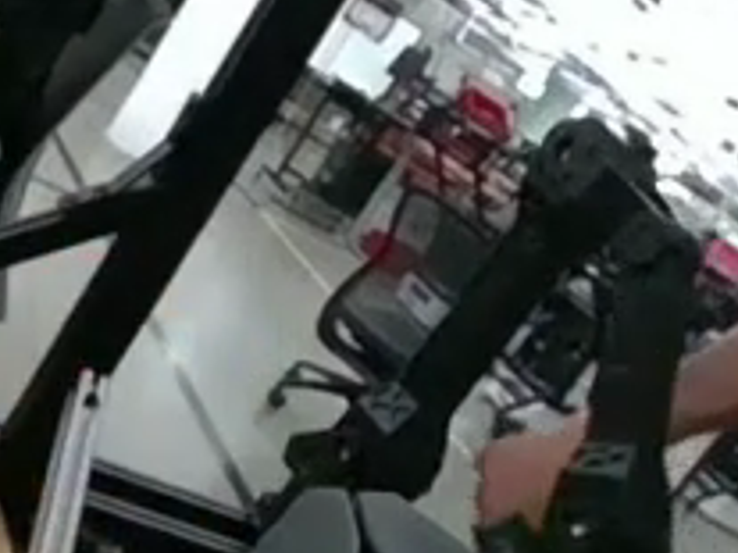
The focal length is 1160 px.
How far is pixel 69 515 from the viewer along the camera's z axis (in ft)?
2.29

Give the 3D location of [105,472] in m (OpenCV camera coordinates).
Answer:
(-0.189, 0.140, 0.805)

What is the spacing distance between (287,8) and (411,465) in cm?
35.5

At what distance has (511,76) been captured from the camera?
15.688 feet

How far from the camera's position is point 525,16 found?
4759 mm

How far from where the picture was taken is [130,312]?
0.72 m

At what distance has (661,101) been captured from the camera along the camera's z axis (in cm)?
454.3

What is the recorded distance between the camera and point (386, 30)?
4.92 m

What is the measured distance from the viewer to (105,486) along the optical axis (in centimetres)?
79.9

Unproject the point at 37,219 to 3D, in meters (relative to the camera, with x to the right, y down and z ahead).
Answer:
(-0.200, -0.034, 0.682)

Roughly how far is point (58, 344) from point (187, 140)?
153 mm

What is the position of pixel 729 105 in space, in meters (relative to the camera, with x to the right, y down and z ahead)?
(1.312, -0.624, 4.434)

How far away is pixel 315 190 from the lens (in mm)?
5088

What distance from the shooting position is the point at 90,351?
2.370ft

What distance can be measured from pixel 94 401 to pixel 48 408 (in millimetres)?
31
